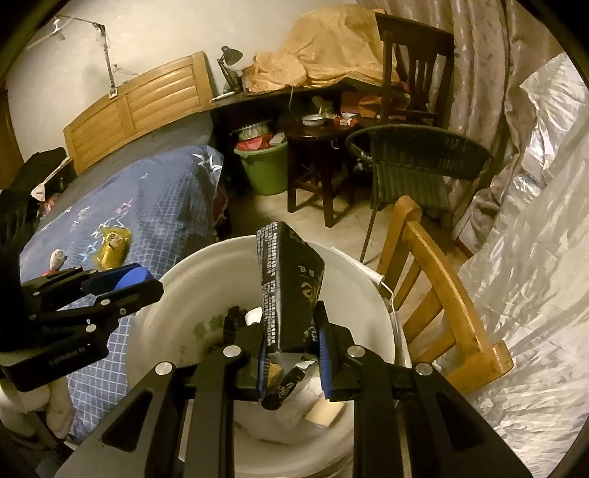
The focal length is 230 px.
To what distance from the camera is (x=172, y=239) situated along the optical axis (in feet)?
1.16

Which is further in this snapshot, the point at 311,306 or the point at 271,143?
the point at 271,143

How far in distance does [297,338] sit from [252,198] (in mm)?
1287

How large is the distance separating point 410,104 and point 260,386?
1.10 meters

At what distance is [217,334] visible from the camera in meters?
0.31

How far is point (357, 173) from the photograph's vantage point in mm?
1186

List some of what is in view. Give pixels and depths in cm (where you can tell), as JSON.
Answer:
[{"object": "crumpled black carton", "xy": [289, 291], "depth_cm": 9.9}, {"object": "silver sheet", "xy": [534, 294]}, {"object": "blue cap", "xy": [131, 278], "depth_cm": 14.3}, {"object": "wooden chair", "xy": [434, 279], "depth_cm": 22.8}]

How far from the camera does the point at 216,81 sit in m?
1.32

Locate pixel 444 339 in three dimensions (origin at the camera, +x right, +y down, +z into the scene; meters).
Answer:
(0.176, 0.104, 0.207)

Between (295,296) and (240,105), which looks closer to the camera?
(295,296)

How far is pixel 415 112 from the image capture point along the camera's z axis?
0.77 metres

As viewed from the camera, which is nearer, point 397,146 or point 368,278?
point 368,278

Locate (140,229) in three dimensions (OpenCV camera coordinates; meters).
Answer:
(-0.285, -0.039, 0.349)

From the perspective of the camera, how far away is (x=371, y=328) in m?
0.19

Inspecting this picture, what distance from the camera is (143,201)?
1.423 feet

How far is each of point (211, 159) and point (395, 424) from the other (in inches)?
33.96

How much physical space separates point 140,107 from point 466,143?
2.01 m

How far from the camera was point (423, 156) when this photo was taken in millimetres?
484
